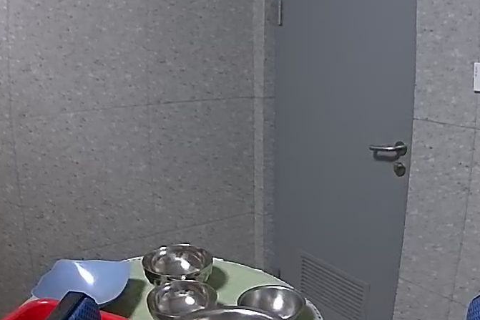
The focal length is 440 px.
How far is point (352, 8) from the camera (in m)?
1.510
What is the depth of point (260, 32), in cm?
190.1
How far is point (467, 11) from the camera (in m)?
1.100
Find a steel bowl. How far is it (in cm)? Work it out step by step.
Pixel: (177, 298)
Edge pixels: (148, 310), (209, 285)
Apparent span = sqrt((209 - 148)**2 + (310 - 285)**2) = 66 px
True span ~ 11.9 cm
Depth = focal length * true span / apparent span = 440 * 11.9 / 66 = 79.3 cm
